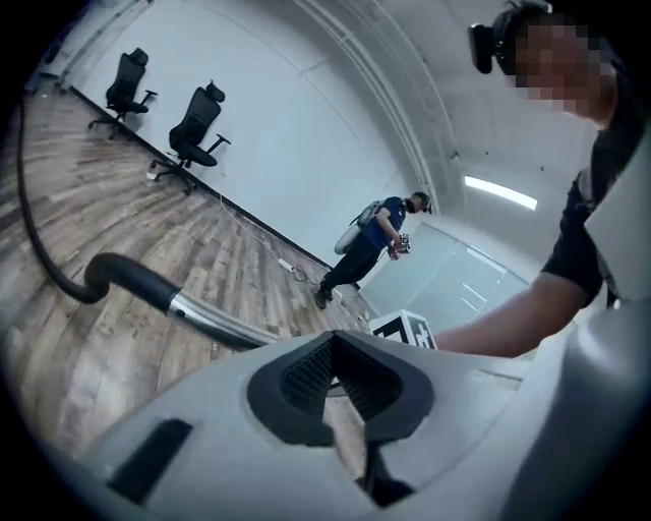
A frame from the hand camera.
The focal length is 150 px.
which of the spot at pixel [262, 300] and the spot at pixel [233, 210] does the camera see from farther away
Answer:
the spot at pixel [233, 210]
How far is the spot at pixel [445, 187] away from the spot at pixel [290, 238] in meters? Round it.
Answer:
3.6 metres
Order the spot at pixel [445, 187] and the spot at pixel [225, 214] by distance to the camera: which is closest?
Answer:
the spot at pixel [225, 214]
Is it the spot at pixel [293, 287] or the spot at pixel [290, 238] that's farther from the camera?
Answer:
the spot at pixel [290, 238]
Report the depth value at the spot at pixel [195, 181]. [meters] Round it.
Answer:
1.6 metres
need distance the spot at pixel [225, 214] to the spot at pixel [293, 287]
[meters] Round it.
Answer:
1.3 metres
